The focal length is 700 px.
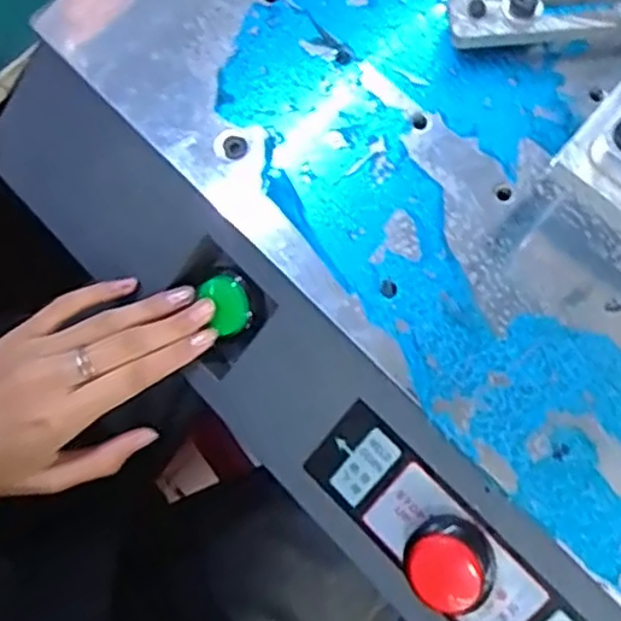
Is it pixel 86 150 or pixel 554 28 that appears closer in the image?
pixel 554 28

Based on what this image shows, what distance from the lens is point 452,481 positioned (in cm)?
36.5

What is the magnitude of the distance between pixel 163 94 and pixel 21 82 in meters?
0.124

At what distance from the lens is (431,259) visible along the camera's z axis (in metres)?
0.357

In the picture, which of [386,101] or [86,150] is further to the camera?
[86,150]

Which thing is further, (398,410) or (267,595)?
(267,595)

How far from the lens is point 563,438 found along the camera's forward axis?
1.104ft

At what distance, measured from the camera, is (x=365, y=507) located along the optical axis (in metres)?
0.391

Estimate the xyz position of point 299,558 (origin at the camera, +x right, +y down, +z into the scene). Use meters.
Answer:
(-0.004, 0.171, 0.550)

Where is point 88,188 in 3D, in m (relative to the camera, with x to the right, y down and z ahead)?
(-0.155, -0.090, 0.505)

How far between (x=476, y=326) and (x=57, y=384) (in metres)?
0.221

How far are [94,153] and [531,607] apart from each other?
0.385m

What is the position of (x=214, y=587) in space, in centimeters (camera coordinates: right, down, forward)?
(-6.2, 18.3, 53.9)

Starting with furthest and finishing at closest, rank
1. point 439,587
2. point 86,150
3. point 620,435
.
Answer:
point 86,150
point 439,587
point 620,435

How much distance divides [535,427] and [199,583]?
0.981 feet

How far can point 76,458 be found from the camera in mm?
422

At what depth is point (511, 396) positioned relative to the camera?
343 millimetres

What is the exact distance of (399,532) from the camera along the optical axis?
0.386 meters

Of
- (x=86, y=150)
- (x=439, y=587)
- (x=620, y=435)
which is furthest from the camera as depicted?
(x=86, y=150)

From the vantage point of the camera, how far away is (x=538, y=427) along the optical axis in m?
0.339

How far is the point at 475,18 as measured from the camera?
13.78 inches

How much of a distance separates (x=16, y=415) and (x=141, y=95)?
18.0 cm

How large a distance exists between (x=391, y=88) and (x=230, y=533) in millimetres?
355
